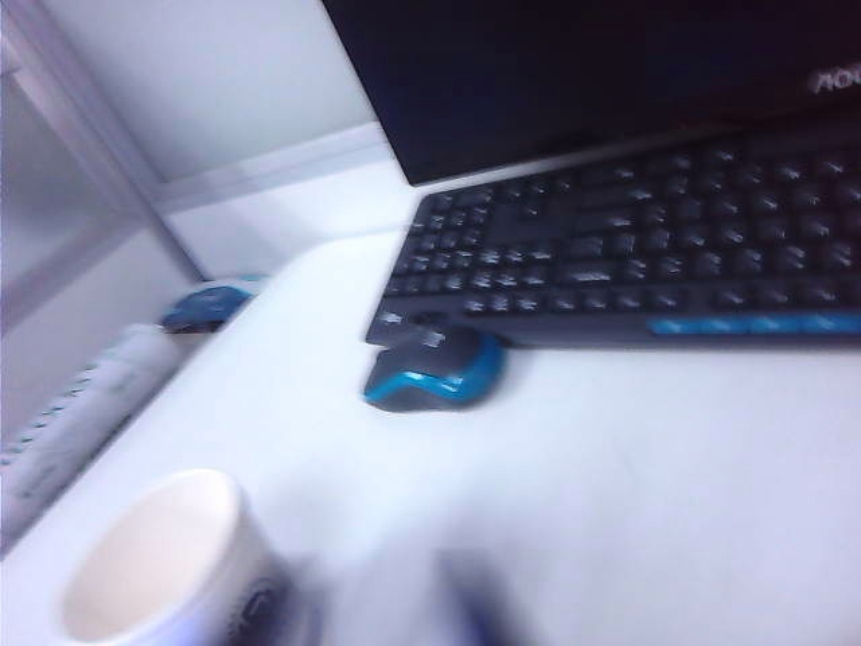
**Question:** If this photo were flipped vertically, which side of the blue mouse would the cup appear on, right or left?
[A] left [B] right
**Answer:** [A] left

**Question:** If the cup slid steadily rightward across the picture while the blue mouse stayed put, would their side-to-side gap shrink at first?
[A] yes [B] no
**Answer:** [A] yes

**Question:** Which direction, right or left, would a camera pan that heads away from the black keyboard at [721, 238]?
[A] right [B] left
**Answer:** [B] left

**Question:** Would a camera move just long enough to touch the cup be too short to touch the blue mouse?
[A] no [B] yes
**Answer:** [B] yes

